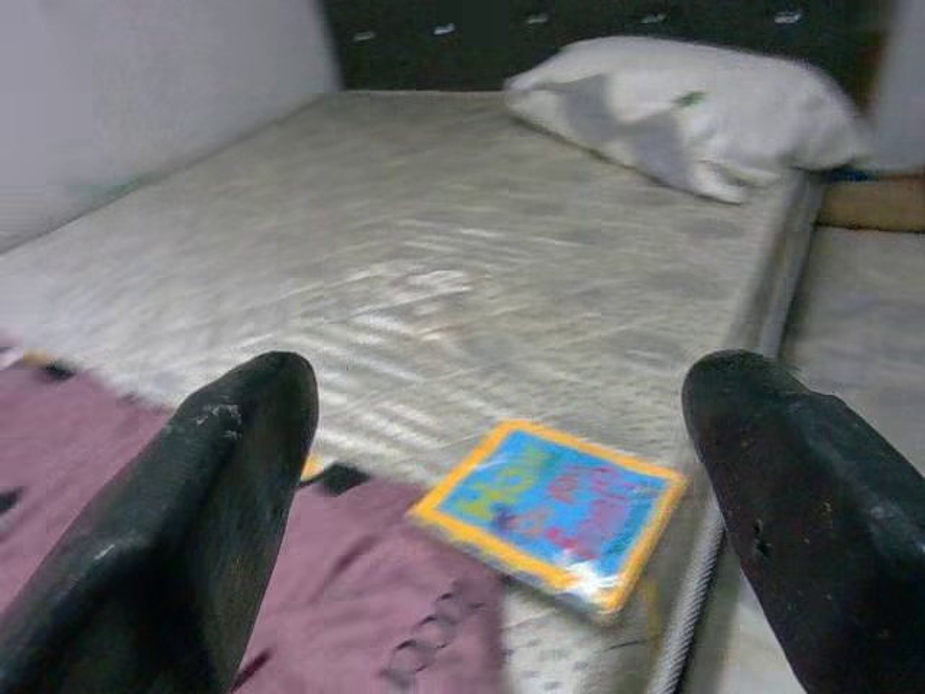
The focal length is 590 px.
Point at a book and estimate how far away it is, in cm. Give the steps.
Location: (567, 513)
Edges: (468, 458), (650, 553)
Apparent size = sqrt((650 - 468)**2 + (553 - 458)**2) = 205 px
Actual size ~ 18.3 cm
Distance from the camera = focal length * actual size / apparent size = 590 * 18.3 / 205 = 52.7 cm
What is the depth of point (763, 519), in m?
0.08
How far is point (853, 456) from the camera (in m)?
0.07
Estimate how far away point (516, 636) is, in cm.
43.2
